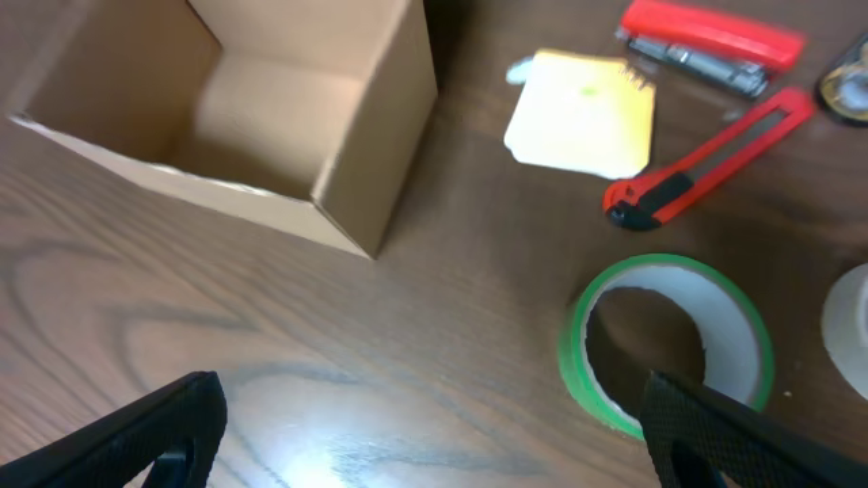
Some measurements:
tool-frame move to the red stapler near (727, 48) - 7.3 inches right, 2.7 inches up, 9.0 inches forward
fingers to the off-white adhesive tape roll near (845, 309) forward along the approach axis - 4.9 inches
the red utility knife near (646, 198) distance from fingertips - 8.9 inches
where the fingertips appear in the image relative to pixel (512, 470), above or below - above
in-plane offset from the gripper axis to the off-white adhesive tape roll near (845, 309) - 8.6 inches right, 2.3 inches down
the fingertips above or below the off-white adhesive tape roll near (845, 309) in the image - below
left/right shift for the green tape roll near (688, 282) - 5.3 inches right
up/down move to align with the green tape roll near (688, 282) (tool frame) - 1.7 inches down
